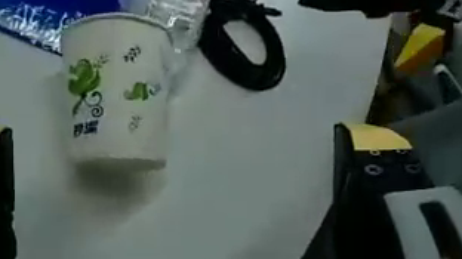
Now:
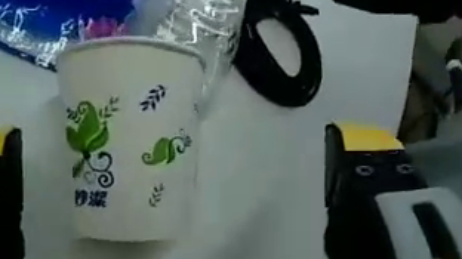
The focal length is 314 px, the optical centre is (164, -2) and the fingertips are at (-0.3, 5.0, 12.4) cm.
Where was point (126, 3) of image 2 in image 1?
[114, 2]
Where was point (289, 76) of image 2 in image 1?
[255, 65]
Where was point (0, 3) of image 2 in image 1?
[14, 2]
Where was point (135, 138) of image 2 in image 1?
[119, 81]
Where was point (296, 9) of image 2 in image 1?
[261, 11]
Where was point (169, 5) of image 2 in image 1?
[147, 2]
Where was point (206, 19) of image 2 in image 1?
[177, 11]
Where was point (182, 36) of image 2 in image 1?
[157, 23]
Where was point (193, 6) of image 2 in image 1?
[166, 2]
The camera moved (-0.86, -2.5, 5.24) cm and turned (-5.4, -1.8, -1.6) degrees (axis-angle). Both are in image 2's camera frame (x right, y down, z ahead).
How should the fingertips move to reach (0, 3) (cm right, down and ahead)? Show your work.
Same point in image 1: (14, 2)
Lens distortion: large, but it has little effect on this depth
Corrected for the turn = (14, 2) rotated by (5.4, 1.8, 1.6) degrees = (26, -32)
Disparity in y = -32 − 3 = -35 px
Pixels from centre = -32 − (-2) = -30 px
Depth = (focal length × move down − pixels from centre × move ahead) ÷ disparity = (314 × (-2.5) − (-30) × 5.24) ÷ (-35) = (-785 − (-157.2)) ÷ (-35) = -627.8 ÷ (-35) = 17.9 cm
Right of the camera ≈ -10.4 cm
Down from the camera ≈ 0.4 cm
Offset = (right, down, depth) − fingertips = (-10.4, 0.4, 17.9) − (-0.3, 5.0, 12.4) = (-10.1, -4.6, 5.5) cm
Between the fingers? no
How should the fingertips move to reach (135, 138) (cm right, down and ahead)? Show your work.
Same point in image 1: (119, 81)
Lens distortion: too large to triangulate
Depth ≈ 10.9 cm
Right of the camera ≈ -1.1 cm
Down from the camera ≈ 5.3 cm
Offset = (right, down, depth) − fingertips = (-1.1, 5.3, 10.9) − (-0.3, 5.0, 12.4) = (-0.8, 0.3, -1.5) cm
Between the fingers? yes
